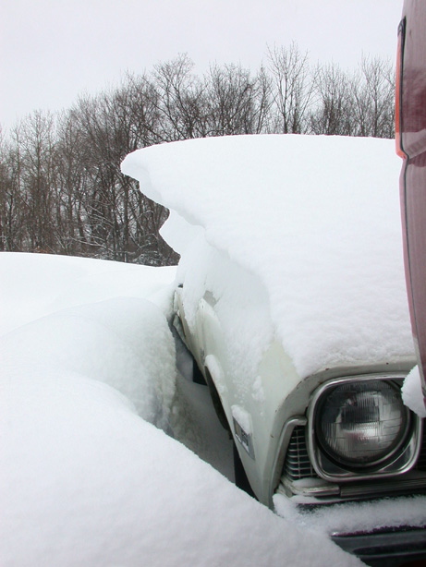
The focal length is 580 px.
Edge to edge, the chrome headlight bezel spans twenty-one centimetres.
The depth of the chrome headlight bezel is one hundred eight centimetres.
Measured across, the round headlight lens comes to seventeen centimetres.
